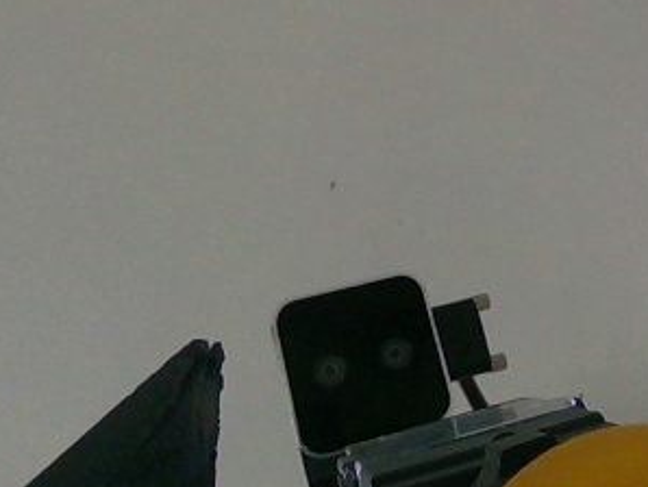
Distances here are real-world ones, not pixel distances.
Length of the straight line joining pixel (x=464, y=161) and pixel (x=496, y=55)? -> ~10.4 centimetres
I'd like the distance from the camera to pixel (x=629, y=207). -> ~75.8 centimetres
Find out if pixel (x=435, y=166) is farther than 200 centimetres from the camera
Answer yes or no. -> No
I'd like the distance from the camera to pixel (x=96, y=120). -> ~82.3 centimetres
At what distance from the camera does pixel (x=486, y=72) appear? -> ~77.6 centimetres
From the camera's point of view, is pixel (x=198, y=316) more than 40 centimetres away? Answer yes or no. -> Yes
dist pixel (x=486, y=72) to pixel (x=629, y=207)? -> ~18.1 centimetres
